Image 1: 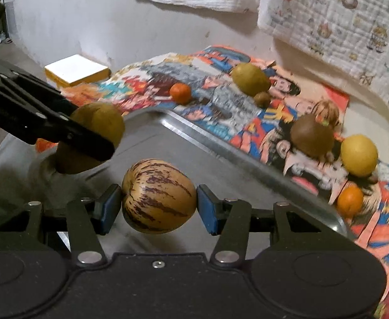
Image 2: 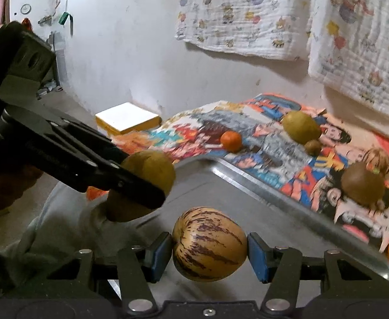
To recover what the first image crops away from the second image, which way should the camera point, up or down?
up
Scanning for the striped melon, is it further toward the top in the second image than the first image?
no
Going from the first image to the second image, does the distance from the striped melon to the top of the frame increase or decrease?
increase
